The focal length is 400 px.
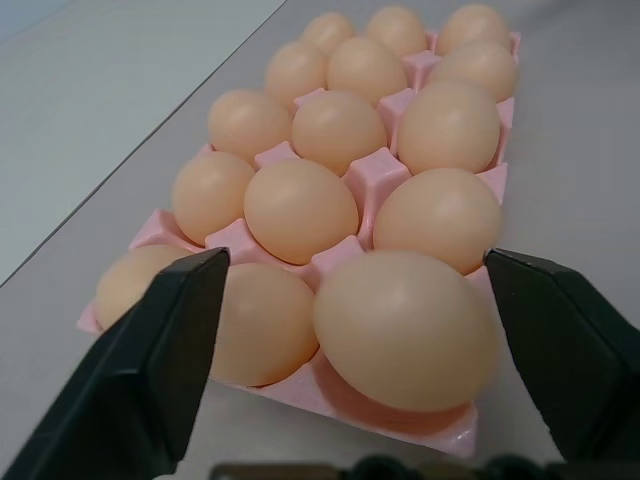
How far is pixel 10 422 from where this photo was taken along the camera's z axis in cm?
14.7

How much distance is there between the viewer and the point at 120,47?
0.39 meters

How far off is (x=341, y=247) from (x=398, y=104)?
0.08m

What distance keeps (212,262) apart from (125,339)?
0.03 meters

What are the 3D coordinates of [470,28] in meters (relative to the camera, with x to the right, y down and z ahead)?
(0.078, -0.110, 0.201)

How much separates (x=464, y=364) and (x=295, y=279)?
57 mm

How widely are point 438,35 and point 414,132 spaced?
10.4cm

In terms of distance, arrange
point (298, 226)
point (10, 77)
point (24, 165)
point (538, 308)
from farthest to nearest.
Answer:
point (10, 77)
point (24, 165)
point (298, 226)
point (538, 308)

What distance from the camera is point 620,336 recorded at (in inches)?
2.46

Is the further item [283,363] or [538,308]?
[283,363]

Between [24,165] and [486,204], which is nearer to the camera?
[486,204]

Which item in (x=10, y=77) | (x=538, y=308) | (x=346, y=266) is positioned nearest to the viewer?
(x=538, y=308)

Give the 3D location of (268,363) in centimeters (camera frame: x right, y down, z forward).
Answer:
(-1.4, 3.4, 10.8)

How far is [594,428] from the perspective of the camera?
6.4cm

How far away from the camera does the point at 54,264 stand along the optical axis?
197mm

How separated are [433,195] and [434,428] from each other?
66 millimetres

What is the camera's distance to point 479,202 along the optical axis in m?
0.12

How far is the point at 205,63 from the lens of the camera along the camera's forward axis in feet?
1.06

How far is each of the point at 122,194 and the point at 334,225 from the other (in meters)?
0.15

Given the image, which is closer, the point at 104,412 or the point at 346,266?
the point at 104,412

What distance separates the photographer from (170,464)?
2.71 inches

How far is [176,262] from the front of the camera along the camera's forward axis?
3.36 inches

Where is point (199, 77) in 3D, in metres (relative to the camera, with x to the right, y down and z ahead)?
(-0.095, -0.129, 0.307)
